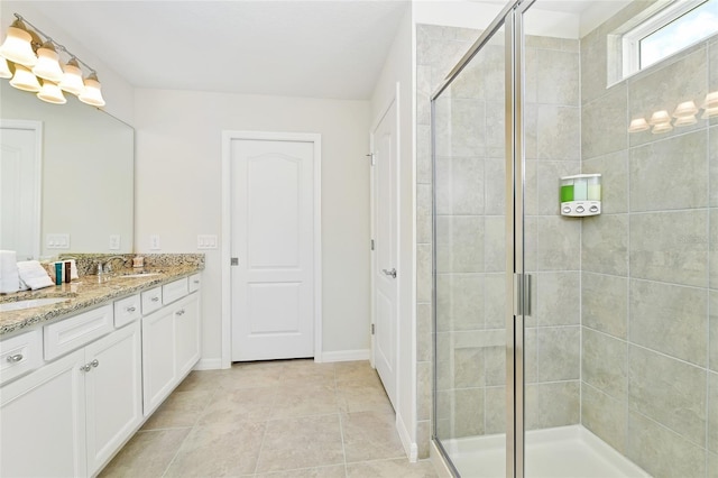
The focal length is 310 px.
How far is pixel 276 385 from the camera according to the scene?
7.98 ft

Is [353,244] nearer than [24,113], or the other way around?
[24,113]

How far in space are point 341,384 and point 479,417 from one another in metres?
1.30

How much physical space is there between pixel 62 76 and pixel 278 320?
2237 mm

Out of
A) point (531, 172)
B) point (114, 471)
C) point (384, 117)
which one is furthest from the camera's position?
point (384, 117)

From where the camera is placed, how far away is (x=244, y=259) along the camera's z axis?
282cm

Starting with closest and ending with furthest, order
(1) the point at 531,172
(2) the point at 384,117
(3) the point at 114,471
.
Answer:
1. (1) the point at 531,172
2. (3) the point at 114,471
3. (2) the point at 384,117

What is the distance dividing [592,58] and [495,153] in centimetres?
83

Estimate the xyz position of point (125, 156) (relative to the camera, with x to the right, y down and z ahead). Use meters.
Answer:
(-1.94, -0.69, 2.54)

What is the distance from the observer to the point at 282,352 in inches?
113

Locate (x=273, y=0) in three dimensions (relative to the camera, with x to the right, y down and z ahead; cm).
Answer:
(-47, -130, 167)

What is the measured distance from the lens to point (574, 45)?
5.04 feet

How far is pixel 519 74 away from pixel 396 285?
125cm

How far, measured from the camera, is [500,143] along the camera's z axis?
1.22 meters

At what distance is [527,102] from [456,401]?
1407 millimetres

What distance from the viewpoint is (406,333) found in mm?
1744

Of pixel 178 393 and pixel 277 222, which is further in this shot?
pixel 277 222

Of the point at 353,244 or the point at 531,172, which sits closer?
the point at 531,172

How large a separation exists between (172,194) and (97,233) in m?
0.63

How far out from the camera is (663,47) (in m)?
1.29

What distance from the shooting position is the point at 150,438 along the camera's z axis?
1806 millimetres

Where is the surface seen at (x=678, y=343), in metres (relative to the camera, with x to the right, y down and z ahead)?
(1.33, 0.44, 1.28)

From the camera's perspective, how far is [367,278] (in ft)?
9.60
